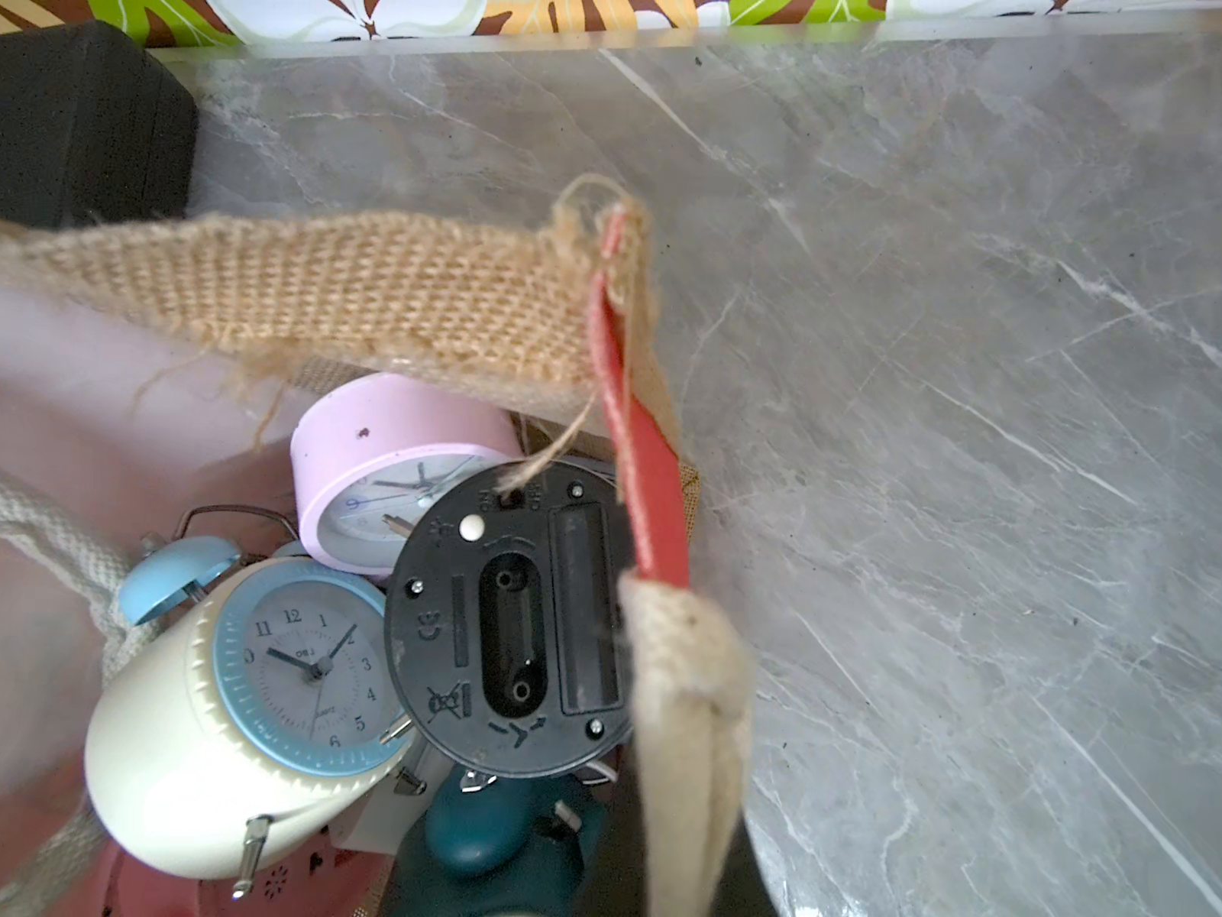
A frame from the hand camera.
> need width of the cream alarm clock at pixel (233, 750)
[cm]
8.9 centimetres
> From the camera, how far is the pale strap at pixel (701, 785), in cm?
7.8 centimetres
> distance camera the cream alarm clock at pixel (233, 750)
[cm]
13.9 centimetres
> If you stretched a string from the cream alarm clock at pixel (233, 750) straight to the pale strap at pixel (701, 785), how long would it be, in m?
0.139 metres
